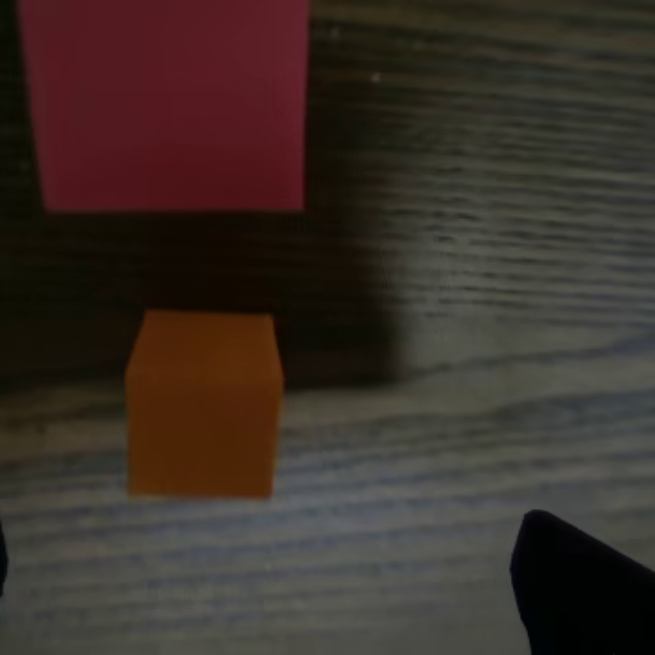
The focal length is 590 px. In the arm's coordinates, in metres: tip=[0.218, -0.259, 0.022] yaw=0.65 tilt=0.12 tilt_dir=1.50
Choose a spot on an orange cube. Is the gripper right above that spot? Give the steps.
Orange cube: at (204, 403)
Where the gripper would land: (251, 512)
Gap right in the image ≈ -0.009 m
Gap up in the image ≈ 0.022 m
Image right, in the arm's axes = (cos(yaw), sin(yaw)) = (cos(0.65), sin(0.65)) = (0.796, 0.605)
Image up, in the arm's axes = (-sin(yaw), cos(yaw)) = (-0.605, 0.796)
Move = gap right · image right + gap up · image up = -0.009 · (0.796, 0.605) + 0.022 · (-0.605, 0.796) = (-0.020, 0.012) m
Target = tip + move = (0.218, -0.259) + (-0.020, 0.012) = (0.198, -0.247) m
Length of the move = √((-0.020)² + 0.012²) = 0.023 m
Lined up (within 0.02 m)? 0.023 ≥ 0.02, so no
